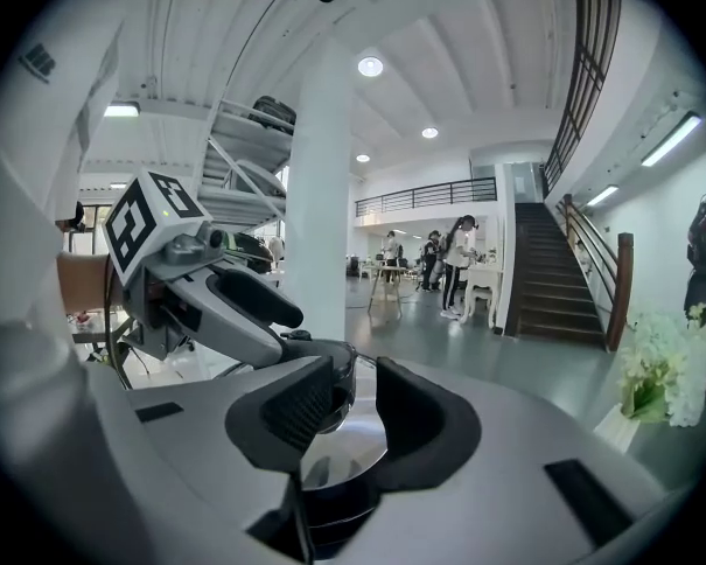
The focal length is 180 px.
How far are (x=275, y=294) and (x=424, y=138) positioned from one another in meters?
8.01

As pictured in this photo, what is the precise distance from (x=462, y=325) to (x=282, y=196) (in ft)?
8.29

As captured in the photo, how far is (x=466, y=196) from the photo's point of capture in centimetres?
488.4

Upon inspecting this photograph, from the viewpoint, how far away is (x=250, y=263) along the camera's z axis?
0.87 meters

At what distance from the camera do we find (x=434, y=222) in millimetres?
5827

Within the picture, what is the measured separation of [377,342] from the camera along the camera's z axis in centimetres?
182.4

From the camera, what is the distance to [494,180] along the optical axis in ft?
13.61

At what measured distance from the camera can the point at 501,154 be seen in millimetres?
3942

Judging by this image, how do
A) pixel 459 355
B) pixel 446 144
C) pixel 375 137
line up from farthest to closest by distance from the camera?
1. pixel 375 137
2. pixel 446 144
3. pixel 459 355

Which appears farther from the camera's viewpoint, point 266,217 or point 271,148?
point 266,217

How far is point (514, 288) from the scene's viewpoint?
1614 millimetres

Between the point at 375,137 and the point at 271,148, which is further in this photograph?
the point at 375,137

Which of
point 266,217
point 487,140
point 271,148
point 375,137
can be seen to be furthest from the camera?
point 375,137

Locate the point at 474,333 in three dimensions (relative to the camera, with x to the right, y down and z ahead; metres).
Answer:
(1.477, 0.640, 1.886)

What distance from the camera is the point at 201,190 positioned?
24.08 inches

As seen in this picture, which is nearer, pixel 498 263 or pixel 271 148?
pixel 271 148

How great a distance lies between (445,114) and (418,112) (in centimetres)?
97.3

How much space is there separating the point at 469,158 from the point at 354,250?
18.538 ft

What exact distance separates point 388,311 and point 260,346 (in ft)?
9.37

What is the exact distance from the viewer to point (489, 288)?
216.5cm

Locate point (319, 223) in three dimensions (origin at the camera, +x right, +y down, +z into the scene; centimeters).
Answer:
(-15.8, -27.2, 78.3)

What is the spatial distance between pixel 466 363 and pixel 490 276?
127.1cm

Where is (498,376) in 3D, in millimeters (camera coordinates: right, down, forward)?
(1186, 791, 1120)
